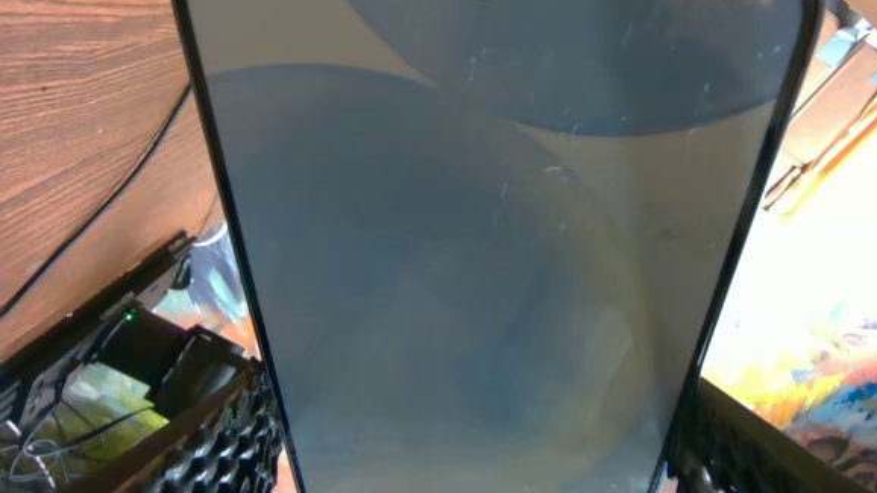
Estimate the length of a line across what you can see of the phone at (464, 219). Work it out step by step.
Actual size ~ 7.6 cm
Edge pixels: (228, 219), (750, 219)
Size in pixels = 750 - 228 = 522 px
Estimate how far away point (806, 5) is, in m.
0.056
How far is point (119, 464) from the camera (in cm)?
6.0
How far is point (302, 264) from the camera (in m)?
0.076
